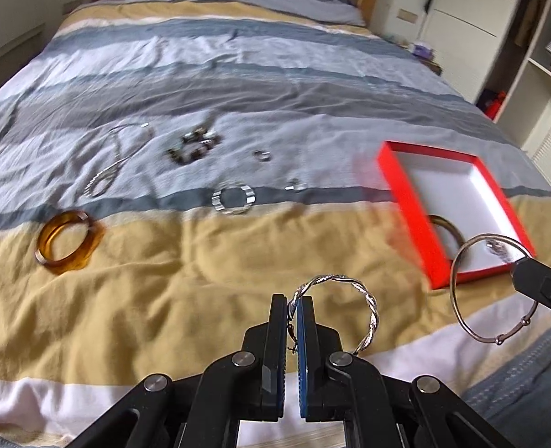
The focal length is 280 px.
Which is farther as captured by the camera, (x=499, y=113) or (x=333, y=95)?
(x=499, y=113)

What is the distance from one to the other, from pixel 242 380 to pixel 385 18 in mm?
2280

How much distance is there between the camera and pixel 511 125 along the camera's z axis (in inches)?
48.69

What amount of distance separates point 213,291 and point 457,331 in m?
0.232

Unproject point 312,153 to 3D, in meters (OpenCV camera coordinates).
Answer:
(0.050, -0.098, 0.379)

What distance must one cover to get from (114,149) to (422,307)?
422 millimetres

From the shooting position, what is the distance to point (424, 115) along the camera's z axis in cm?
53.9

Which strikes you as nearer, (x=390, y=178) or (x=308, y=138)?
(x=390, y=178)

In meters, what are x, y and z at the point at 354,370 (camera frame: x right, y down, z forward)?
(0.022, 0.042, 0.071)

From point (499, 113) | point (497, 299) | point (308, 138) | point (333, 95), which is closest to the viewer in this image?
point (497, 299)

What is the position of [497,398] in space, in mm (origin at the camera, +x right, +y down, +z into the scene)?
(227, 180, 179)

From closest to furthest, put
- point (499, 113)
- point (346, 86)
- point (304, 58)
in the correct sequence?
point (346, 86) → point (304, 58) → point (499, 113)

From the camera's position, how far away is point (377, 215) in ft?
1.040

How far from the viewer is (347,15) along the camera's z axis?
49.37 inches

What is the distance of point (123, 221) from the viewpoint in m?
0.261

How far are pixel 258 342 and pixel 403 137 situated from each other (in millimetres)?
468

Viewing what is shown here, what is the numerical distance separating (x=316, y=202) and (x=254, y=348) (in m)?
0.245

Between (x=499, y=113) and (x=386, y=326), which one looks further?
(x=499, y=113)

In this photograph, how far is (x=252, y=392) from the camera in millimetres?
70

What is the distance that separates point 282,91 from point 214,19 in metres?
0.830

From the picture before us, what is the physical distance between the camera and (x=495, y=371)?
192 mm

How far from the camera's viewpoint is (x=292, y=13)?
1199 millimetres

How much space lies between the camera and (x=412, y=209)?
0.299 meters
